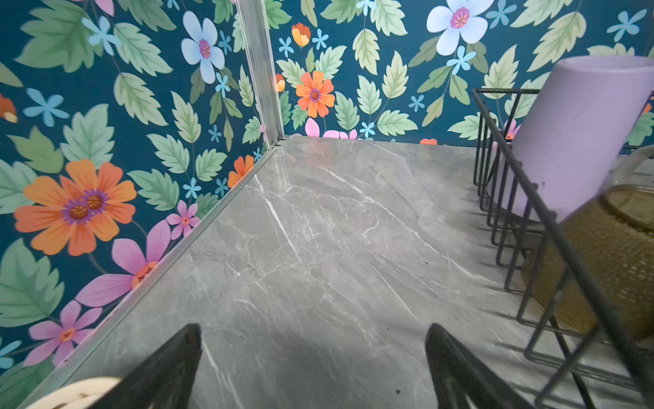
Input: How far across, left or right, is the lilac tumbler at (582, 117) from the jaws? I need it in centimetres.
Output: Right 22.3 cm.
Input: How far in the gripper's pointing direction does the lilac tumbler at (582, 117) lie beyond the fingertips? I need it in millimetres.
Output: 134 mm.
